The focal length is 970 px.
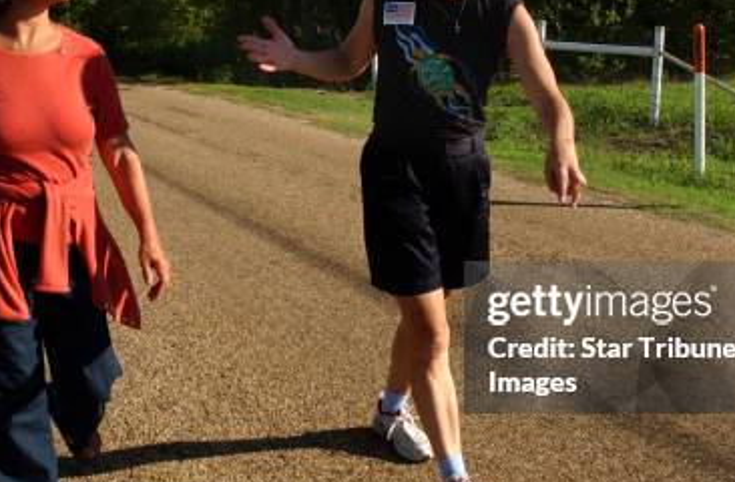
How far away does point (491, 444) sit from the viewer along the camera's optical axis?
379 centimetres

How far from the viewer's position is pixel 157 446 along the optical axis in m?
3.80

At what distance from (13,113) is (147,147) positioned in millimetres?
9344

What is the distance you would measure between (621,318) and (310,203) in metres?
3.58

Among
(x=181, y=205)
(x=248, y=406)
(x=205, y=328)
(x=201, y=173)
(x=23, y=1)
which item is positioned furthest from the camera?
(x=201, y=173)

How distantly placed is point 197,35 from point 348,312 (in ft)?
84.9

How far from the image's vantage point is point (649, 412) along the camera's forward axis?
4091 mm

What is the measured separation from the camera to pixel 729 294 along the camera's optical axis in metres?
5.46

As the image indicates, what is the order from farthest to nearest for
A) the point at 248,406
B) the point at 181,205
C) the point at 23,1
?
the point at 181,205
the point at 248,406
the point at 23,1

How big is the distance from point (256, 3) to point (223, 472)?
87.5ft

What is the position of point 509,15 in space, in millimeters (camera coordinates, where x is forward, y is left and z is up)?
(3002, -440, 702)

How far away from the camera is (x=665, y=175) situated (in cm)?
964

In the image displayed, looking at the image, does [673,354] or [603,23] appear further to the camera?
[603,23]

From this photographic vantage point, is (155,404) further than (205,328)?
No

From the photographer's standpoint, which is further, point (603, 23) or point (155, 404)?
point (603, 23)

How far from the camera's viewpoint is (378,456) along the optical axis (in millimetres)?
3673

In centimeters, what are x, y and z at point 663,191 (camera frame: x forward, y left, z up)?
(863, -262, 44)

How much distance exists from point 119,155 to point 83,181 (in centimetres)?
16

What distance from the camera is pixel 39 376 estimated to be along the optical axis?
2904mm

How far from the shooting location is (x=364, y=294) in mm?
5669

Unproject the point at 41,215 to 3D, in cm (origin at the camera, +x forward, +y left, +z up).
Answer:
(283, 96, 7)

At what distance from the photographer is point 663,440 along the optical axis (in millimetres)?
3815

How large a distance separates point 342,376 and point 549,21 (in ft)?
80.0
